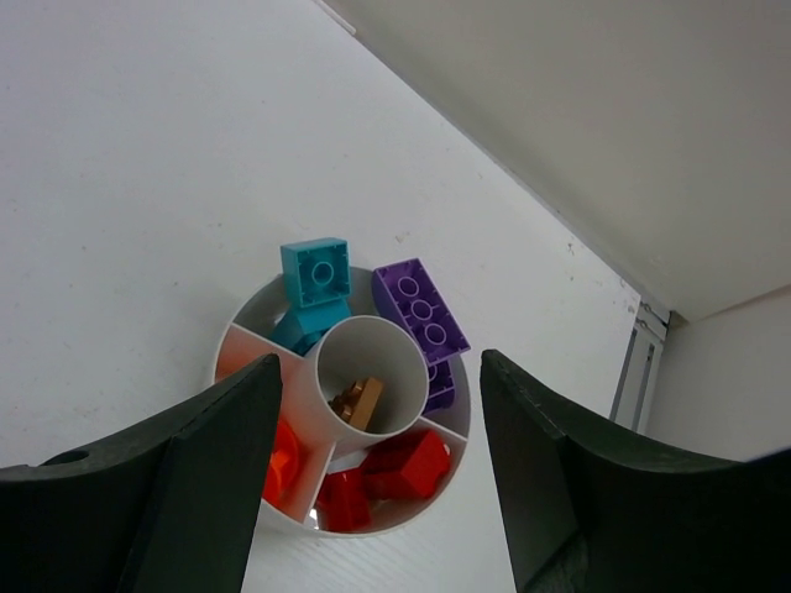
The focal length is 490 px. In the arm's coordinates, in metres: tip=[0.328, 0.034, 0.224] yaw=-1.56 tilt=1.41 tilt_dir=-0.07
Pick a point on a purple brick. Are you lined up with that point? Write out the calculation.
Purple brick: pixel (408, 299)
Going straight down, the gripper lands at: (244, 474)
Offset right in the image ≈ 0.057 m
Offset up in the image ≈ 0.081 m
Image right, in the arm's axes = (cos(yaw), sin(yaw)) = (cos(-1.56), sin(-1.56)) = (0.011, -1.000)
Image up, in the arm's axes = (-sin(yaw), cos(yaw)) = (1.000, 0.011)
Move = offset right · image right + offset up · image up = 0.057 · (0.011, -1.000) + 0.081 · (1.000, 0.011) = (0.082, -0.056) m
Target = tip + move = (0.328, 0.034) + (0.082, -0.056) = (0.410, -0.022) m
Length of the move = √(0.082² + (-0.056)²) = 0.099 m
Lined up (within 0.02 m)? 0.099 ≥ 0.02, so no
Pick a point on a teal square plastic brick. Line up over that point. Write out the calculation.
Teal square plastic brick: pixel (317, 274)
Going straight down, the gripper lands at: (244, 474)
Offset right in the image ≈ 0.006 m
Offset up in the image ≈ 0.089 m
Image right, in the arm's axes = (cos(yaw), sin(yaw)) = (cos(-1.56), sin(-1.56)) = (0.011, -1.000)
Image up, in the arm's axes = (-sin(yaw), cos(yaw)) = (1.000, 0.011)
Move = offset right · image right + offset up · image up = 0.006 · (0.011, -1.000) + 0.089 · (1.000, 0.011) = (0.089, -0.005) m
Target = tip + move = (0.328, 0.034) + (0.089, -0.005) = (0.417, 0.029) m
Length of the move = √(0.089² + (-0.005)²) = 0.089 m
Already lined up (within 0.02 m)? 0.089 ≥ 0.02, so no
